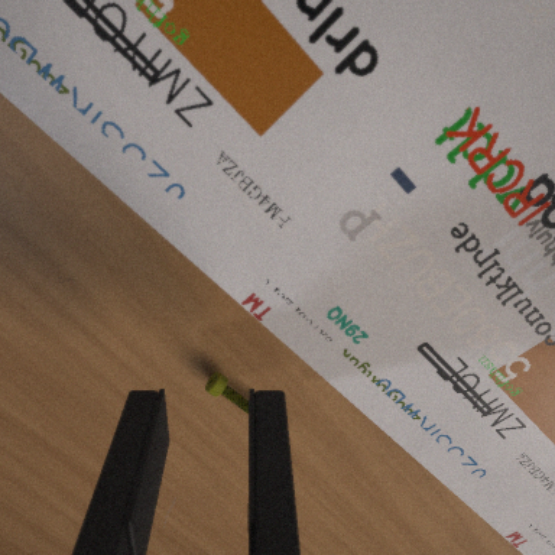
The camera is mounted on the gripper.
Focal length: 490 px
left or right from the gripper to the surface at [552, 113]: right
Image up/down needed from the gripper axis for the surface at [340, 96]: up
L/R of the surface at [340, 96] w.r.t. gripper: right
